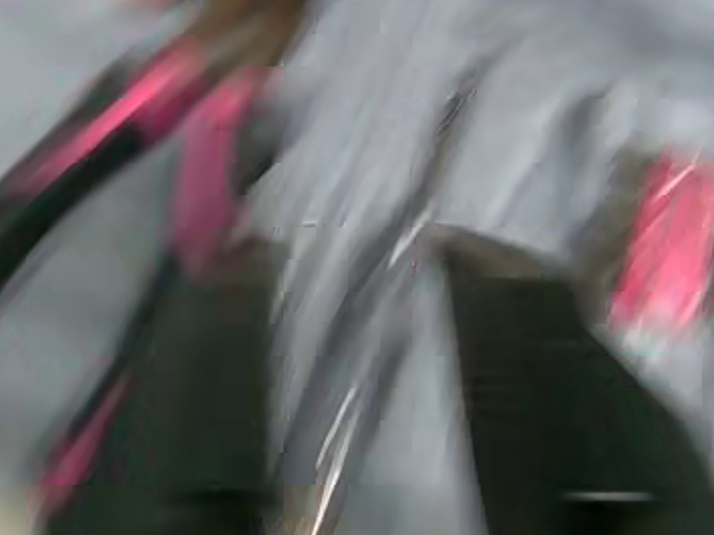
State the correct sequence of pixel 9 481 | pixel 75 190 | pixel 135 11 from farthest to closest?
pixel 135 11, pixel 75 190, pixel 9 481

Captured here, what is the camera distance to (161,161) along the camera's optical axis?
0.592ft

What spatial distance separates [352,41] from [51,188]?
0.08 metres

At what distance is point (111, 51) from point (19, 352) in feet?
0.27

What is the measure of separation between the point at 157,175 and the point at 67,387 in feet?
0.17

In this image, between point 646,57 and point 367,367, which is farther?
point 646,57

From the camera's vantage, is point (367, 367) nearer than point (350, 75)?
Yes

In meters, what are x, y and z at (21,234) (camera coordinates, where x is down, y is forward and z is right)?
(-0.007, 0.164, -0.072)

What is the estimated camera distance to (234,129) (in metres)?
0.18

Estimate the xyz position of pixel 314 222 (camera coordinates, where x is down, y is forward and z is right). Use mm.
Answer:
(-10, 171, -9)

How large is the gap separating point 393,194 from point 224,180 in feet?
0.12

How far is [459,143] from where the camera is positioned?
0.626 feet

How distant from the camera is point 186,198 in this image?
0.18 m

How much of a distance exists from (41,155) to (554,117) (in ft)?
0.41

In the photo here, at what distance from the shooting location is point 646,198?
0.635 feet

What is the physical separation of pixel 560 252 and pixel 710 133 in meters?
0.06

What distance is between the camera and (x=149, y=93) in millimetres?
184

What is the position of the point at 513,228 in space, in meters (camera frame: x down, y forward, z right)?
(-0.009, 0.184, 0.035)

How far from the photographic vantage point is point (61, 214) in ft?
0.56

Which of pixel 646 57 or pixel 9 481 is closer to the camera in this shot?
pixel 9 481

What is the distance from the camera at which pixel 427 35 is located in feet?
0.67

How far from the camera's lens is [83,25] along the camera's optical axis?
19.6cm

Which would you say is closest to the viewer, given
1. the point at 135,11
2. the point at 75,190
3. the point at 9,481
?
the point at 9,481
